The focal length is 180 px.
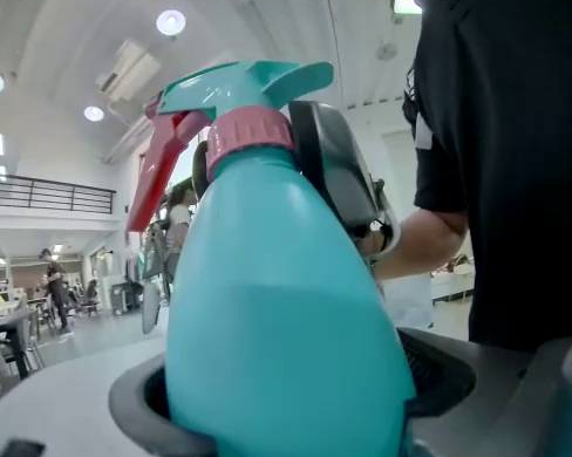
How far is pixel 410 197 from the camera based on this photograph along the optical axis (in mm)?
2046

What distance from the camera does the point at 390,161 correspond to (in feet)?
7.025

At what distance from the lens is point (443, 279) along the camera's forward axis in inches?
69.67

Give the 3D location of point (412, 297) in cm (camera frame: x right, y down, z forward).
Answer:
(128.1, 68.4, 145.9)

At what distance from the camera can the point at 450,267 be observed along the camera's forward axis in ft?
5.907

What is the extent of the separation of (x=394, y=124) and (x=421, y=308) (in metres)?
2.436

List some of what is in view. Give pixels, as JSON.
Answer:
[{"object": "teal plastic spray bottle", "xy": [278, 334]}]

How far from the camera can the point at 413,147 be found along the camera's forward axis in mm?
2062

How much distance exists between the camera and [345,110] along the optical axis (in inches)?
89.88

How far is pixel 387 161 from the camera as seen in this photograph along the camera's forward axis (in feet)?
7.014

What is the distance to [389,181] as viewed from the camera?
212.3cm

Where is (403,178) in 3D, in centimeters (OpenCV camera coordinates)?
(158.2, -71.1, 208.6)
